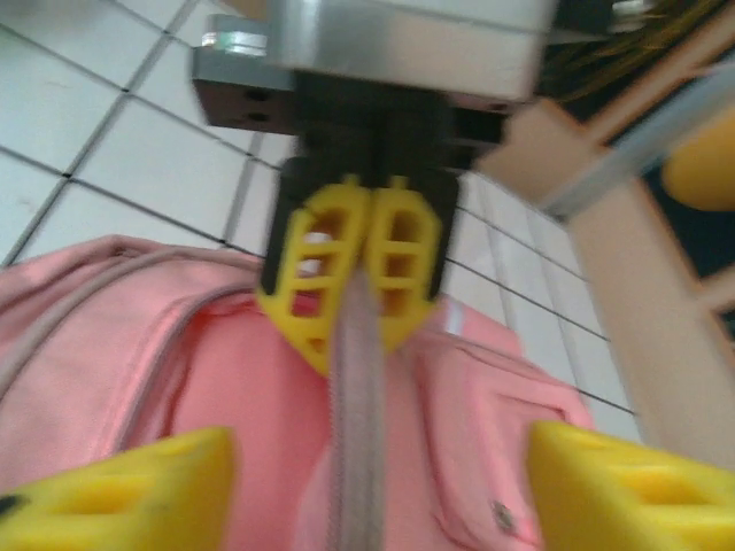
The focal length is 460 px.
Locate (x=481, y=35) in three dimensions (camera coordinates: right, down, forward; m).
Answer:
(0.019, -0.040, 0.073)

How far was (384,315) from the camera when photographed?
15.2 cm

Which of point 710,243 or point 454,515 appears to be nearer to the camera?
point 454,515

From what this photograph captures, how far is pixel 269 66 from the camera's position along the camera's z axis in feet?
0.389

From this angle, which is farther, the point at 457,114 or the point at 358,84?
the point at 457,114

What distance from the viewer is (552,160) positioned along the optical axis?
72.0cm

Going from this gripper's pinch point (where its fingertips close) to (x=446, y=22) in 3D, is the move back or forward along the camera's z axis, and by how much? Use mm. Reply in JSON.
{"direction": "back", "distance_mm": 22}

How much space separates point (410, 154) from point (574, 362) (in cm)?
46.5

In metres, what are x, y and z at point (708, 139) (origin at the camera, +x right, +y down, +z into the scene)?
(0.475, -0.196, 0.625)

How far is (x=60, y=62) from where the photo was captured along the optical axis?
12.42 inches

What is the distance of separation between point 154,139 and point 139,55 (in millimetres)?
93

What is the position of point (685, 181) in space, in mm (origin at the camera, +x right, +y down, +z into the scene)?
(445, -138, 628)

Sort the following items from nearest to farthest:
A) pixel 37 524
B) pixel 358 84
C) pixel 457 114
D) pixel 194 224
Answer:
pixel 37 524 → pixel 358 84 → pixel 457 114 → pixel 194 224

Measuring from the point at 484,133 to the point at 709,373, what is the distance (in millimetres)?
526

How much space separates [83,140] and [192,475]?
11.70 inches

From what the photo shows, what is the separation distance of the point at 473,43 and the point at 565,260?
643 millimetres

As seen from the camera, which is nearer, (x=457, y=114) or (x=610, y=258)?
(x=457, y=114)

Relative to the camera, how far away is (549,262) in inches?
24.30

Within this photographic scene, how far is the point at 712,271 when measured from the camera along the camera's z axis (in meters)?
0.554

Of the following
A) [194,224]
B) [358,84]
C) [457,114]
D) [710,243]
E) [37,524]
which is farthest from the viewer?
[710,243]

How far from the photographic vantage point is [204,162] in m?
0.346

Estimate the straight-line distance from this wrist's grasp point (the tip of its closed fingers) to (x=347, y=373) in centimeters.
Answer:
2.8

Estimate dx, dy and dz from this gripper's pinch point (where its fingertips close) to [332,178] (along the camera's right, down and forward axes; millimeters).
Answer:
(-12, -63, 34)

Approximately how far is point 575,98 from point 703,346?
0.370 metres

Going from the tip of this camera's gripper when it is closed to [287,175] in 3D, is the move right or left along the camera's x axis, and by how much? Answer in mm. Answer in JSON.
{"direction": "left", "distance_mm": 24}

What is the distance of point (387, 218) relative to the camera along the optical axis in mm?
132

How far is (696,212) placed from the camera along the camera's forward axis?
1.962ft
